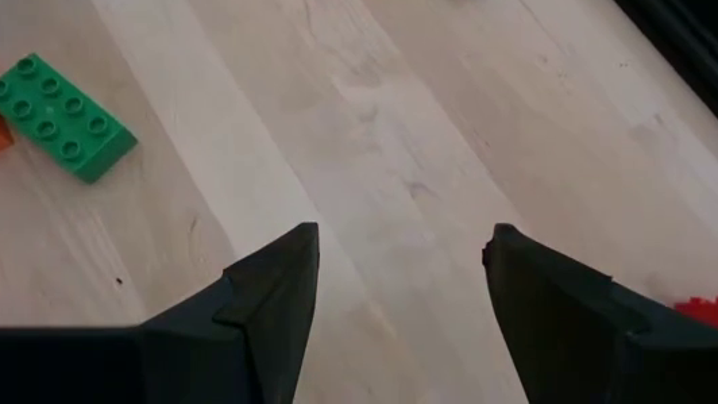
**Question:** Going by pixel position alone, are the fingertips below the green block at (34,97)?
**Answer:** Yes.

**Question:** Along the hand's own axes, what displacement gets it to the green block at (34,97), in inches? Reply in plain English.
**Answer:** To get to the green block at (34,97): 6.7 in to the left, 0.5 in up and 4.5 in forward.

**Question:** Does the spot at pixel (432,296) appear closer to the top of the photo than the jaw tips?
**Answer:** No.

